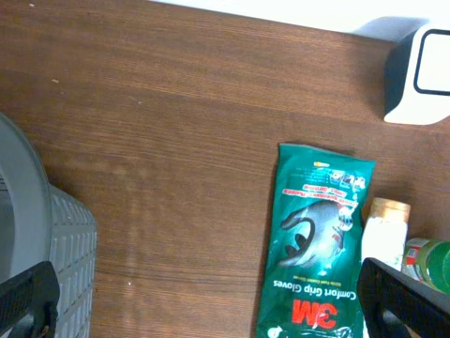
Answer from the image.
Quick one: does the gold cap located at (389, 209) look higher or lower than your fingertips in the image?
higher

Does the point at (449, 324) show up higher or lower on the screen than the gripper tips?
lower

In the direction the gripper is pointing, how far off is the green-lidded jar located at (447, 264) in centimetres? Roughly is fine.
21

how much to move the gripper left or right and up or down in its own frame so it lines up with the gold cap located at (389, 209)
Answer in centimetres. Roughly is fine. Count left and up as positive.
(-25, -16)

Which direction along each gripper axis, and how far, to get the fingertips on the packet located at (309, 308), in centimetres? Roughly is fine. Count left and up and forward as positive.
(-13, -27, 21)

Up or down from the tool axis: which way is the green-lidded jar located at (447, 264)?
down

